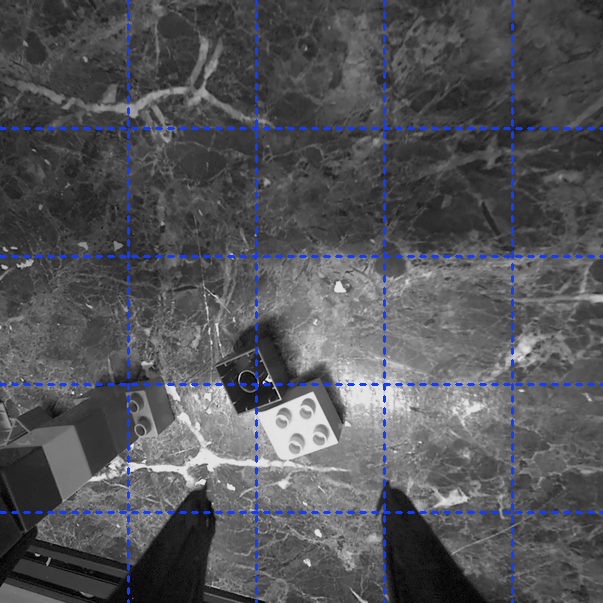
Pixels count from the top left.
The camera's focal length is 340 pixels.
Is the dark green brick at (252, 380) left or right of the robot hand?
left
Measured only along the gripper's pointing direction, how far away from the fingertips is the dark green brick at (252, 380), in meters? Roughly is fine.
0.10
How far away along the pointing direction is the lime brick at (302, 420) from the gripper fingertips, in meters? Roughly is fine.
0.08
